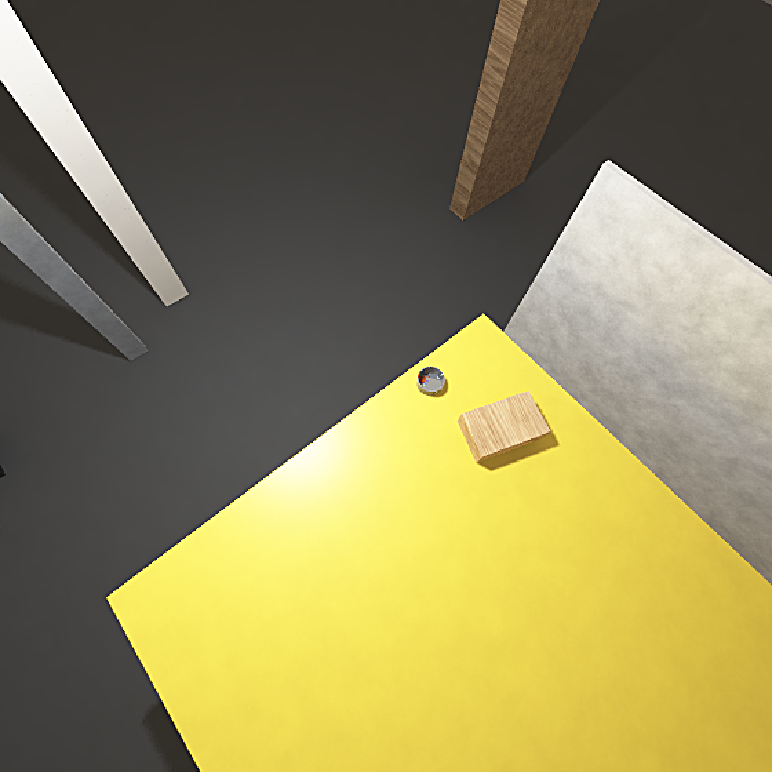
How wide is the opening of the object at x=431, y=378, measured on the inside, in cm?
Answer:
around 6.8 centimeters
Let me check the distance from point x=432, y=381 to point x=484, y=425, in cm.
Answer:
around 19.4 centimeters
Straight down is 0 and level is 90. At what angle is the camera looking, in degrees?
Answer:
around 24 degrees
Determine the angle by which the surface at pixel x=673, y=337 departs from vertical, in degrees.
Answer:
around 0 degrees
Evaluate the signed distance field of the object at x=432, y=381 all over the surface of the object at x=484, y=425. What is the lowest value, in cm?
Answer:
around 9.0 centimeters
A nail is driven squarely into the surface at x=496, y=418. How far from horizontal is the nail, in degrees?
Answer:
around 90 degrees
